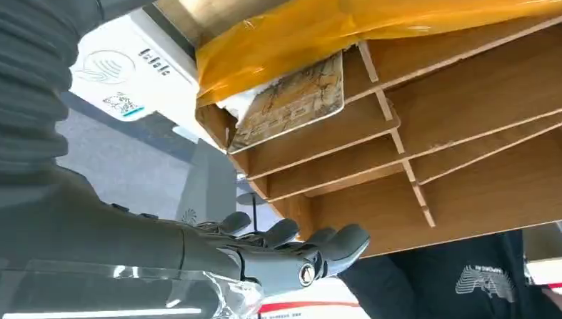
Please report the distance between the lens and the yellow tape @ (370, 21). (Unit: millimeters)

I'd say 138mm.

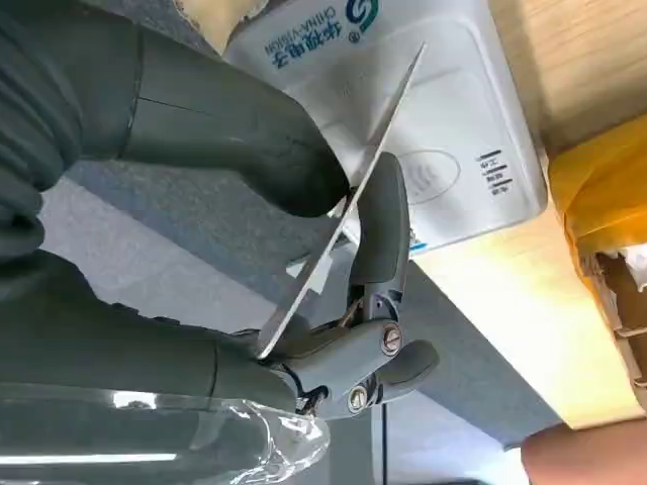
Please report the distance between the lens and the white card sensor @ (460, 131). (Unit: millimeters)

I'd say 156mm.

